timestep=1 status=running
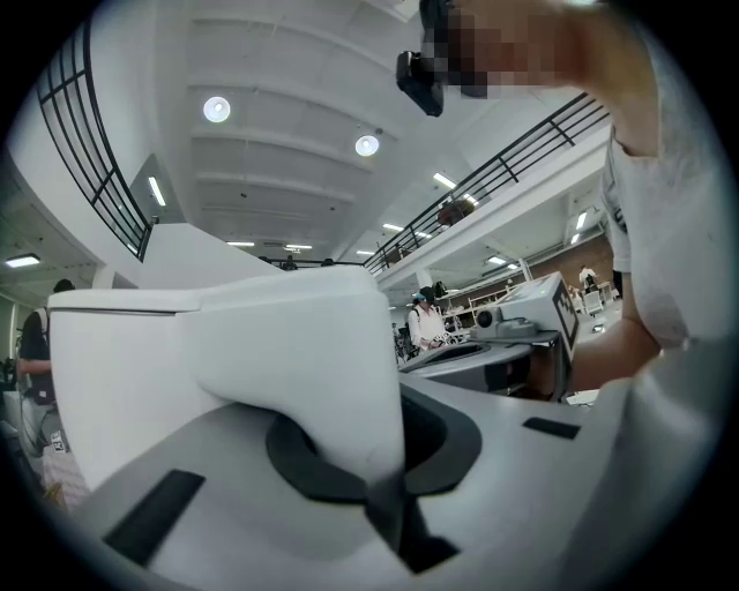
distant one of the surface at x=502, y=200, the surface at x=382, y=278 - the surface at x=382, y=278
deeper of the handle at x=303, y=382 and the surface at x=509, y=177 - the surface at x=509, y=177
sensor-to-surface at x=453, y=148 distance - 3.0 meters
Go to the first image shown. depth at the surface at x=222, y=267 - 2.3 meters
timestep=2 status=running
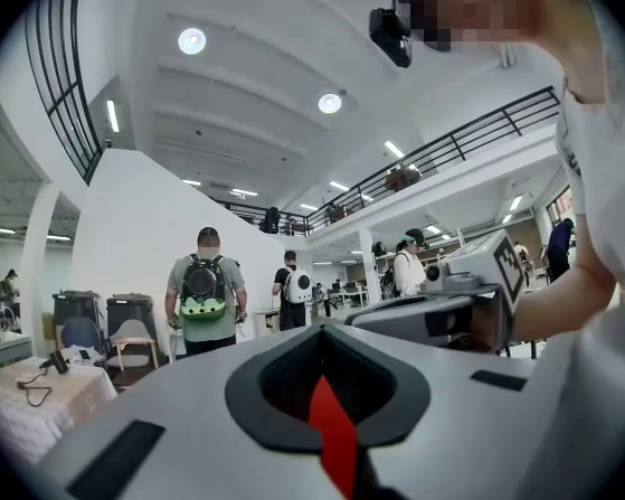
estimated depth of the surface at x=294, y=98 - 3.2 meters
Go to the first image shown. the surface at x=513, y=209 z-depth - 2.2 meters
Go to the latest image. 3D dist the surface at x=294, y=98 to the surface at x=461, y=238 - 4.6 meters
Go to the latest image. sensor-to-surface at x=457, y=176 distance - 2.2 meters
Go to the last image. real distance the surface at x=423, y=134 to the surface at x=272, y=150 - 3.9 meters
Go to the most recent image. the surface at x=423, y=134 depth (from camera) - 2.8 meters
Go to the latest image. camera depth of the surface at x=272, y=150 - 4.5 meters
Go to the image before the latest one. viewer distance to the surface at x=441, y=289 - 3.5 meters
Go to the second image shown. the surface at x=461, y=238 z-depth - 2.4 meters
